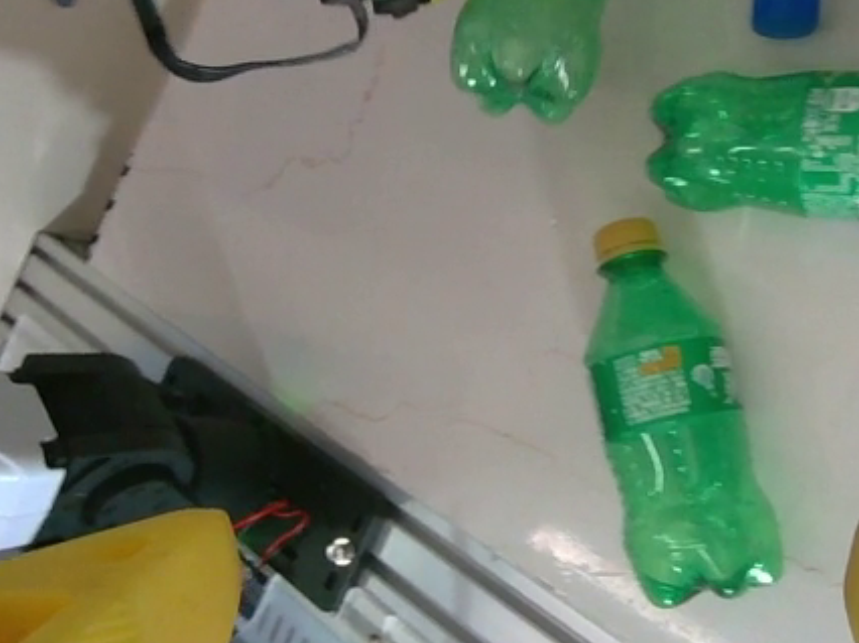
Question: What's the camera depth reading for the green bottle at (x=700, y=517) (centimetres)?
Answer: 30.1 cm

Question: What's the camera depth reading for the blue cap at (x=785, y=3) (centimetres)?
Answer: 34.8 cm

Question: What's the camera depth reading for the yellow-orange cap at (x=632, y=234) (centimetres)?
Answer: 35.0 cm

Question: Give the true size of the green bottle at (x=700, y=517) along its longest axis. I need it in centimetres.
Answer: 15.6 cm

Question: How wide is the green bottle at (x=700, y=517), for grasping purposes (centimetres)?
Answer: 5.5 cm

